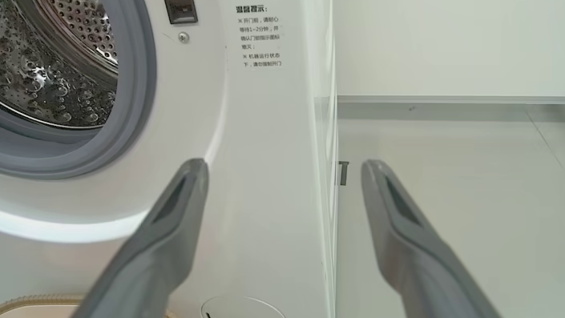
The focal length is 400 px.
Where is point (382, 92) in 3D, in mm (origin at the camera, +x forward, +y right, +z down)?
(922, 232, -155)

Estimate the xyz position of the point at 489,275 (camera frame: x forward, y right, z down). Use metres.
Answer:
(0.611, 0.308, 0.174)

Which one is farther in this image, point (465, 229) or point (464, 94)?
point (464, 94)

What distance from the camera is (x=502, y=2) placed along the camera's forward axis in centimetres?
74.2

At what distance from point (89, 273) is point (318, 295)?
0.871 feet

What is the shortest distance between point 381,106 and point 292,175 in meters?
0.752

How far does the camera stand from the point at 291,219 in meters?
0.367

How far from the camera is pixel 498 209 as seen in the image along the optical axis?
71.6cm

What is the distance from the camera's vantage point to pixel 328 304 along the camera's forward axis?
0.450 meters

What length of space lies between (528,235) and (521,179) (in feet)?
0.486

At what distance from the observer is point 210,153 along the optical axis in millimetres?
337

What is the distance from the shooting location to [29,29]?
2.035ft

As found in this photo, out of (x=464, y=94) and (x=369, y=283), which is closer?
(x=369, y=283)

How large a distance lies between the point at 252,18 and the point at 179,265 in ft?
0.674

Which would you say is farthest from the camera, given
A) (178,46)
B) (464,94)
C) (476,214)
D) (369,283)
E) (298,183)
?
(464,94)

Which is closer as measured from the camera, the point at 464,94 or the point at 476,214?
the point at 476,214

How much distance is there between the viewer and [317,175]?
0.333 m

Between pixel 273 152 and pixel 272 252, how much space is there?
127 millimetres

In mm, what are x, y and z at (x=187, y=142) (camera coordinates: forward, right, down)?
(346, -84, -15)

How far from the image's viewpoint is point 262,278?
0.430 metres

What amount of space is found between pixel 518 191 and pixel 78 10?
85.3 centimetres

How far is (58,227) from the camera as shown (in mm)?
438

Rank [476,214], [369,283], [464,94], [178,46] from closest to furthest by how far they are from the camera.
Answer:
[178,46], [369,283], [476,214], [464,94]
